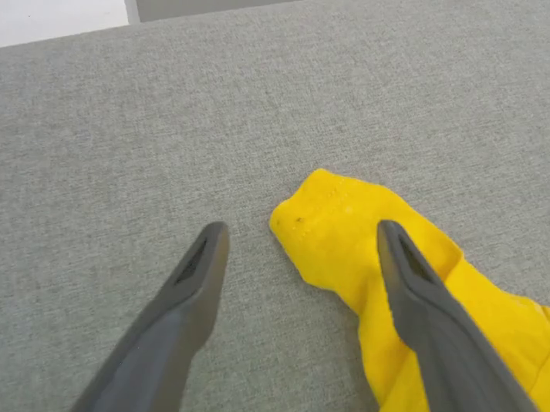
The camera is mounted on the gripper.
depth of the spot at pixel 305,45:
19.3 cm
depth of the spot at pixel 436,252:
14.7 cm
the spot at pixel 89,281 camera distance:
14.2 cm
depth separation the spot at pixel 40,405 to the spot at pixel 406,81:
6.2 cm
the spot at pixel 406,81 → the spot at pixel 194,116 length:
10.7 cm
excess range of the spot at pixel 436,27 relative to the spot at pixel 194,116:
3.5 cm
